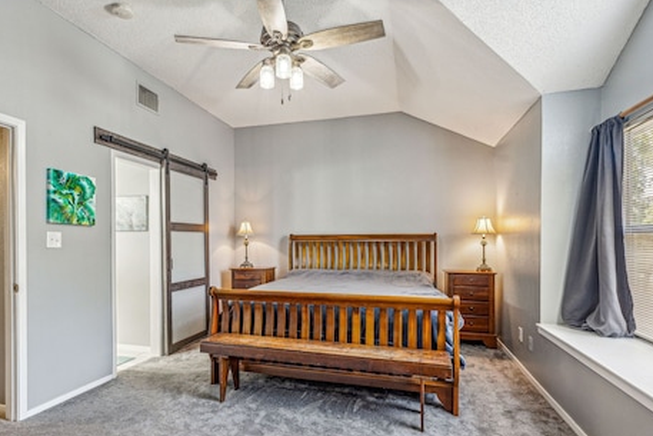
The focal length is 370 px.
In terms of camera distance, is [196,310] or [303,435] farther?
[196,310]

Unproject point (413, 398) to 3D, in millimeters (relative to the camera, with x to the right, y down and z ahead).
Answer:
(689, 1453, 2933)

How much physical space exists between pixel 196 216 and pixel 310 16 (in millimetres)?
2763

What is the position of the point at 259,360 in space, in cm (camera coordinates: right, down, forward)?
(-54, 114, 284)

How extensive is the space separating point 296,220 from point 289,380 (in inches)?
108

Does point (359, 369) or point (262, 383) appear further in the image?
point (262, 383)

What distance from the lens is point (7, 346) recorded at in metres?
2.43

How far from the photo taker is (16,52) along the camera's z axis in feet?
8.57

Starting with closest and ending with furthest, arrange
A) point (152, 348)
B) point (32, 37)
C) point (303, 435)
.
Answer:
point (303, 435)
point (32, 37)
point (152, 348)

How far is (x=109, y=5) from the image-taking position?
2.88 m

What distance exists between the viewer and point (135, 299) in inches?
167

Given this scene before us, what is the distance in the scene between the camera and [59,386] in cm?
270

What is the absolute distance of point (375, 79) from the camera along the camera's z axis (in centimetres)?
425

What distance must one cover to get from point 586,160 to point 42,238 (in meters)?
4.19

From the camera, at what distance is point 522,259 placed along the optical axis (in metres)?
3.66

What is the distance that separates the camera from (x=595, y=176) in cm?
284

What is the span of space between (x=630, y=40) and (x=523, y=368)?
9.00 feet

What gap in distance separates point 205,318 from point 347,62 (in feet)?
11.4

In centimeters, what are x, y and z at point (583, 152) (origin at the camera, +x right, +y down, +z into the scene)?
(198, -49, 309)

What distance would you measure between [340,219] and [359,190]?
0.49 m

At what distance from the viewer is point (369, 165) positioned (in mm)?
5432

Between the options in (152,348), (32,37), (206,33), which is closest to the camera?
(32,37)

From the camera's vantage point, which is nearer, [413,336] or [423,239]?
[413,336]
